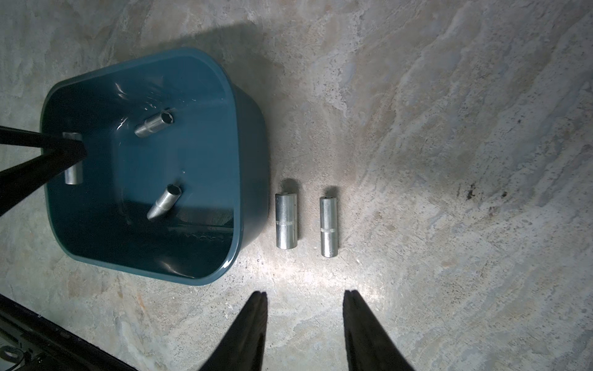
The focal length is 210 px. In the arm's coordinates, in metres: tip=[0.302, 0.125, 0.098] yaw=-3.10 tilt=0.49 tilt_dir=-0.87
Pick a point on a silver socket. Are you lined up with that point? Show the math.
Silver socket: pixel (287, 236)
Going straight down, the gripper lands at: (333, 240)
Error right in the picture ≈ -0.039 m
Error up in the picture ≈ 0.001 m
Picture right, in the arm's axes = (cos(yaw), sin(yaw)) = (cos(-3.10), sin(-3.10)) = (-0.999, -0.042)
Picture up, in the arm's axes = (-sin(yaw), cos(yaw)) = (0.042, -0.999)
Move = error right × picture right + error up × picture up = -0.039 × (-0.999, -0.042) + 0.001 × (0.042, -0.999) = (0.039, 0.001) m
Target = tip + move = (0.302, 0.125) + (0.039, 0.001) = (0.341, 0.126) m
Distance to move = √(0.039² + 0.001²) = 0.039 m
Lined up (within 0.02 m)? 0.039 ≥ 0.02, so no
